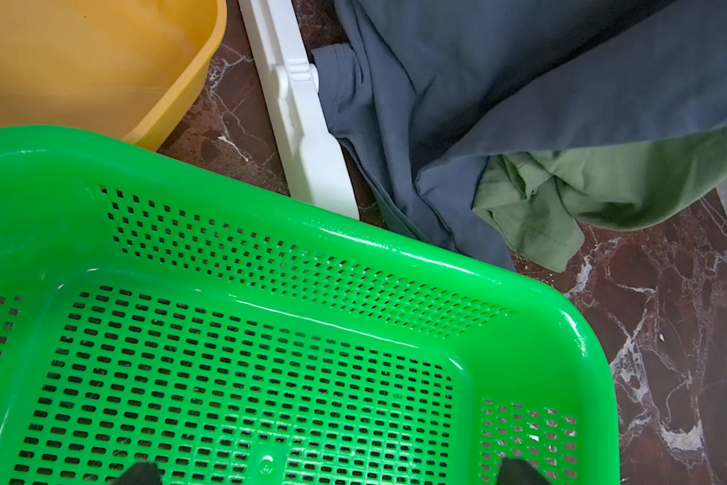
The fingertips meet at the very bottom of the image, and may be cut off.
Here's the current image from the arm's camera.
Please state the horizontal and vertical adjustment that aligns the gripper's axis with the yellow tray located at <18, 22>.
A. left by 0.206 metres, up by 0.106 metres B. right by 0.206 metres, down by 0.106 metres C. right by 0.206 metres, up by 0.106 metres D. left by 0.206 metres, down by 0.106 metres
A.

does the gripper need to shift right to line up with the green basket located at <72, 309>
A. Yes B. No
B.

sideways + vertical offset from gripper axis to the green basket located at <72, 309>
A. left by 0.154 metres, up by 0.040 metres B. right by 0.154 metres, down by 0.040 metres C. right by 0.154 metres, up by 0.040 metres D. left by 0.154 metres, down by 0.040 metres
D.

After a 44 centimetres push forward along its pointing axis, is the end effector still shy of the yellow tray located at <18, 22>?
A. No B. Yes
A.

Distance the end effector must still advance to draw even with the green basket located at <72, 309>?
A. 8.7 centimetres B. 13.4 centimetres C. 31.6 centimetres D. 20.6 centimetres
B.

